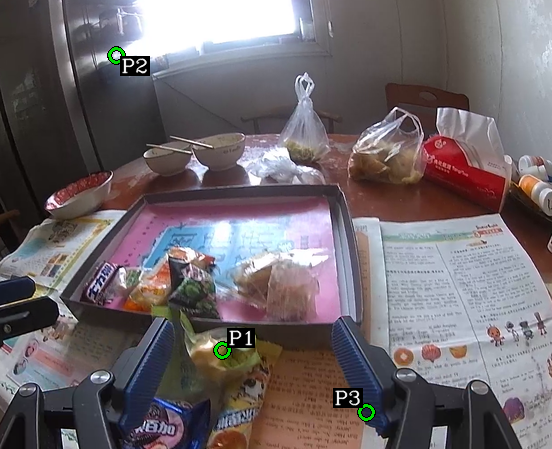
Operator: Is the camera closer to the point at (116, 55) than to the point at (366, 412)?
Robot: no
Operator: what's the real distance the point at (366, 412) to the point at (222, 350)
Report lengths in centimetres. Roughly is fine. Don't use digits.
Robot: twelve centimetres
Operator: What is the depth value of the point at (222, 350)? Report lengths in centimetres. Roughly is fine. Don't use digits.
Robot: seventeen centimetres
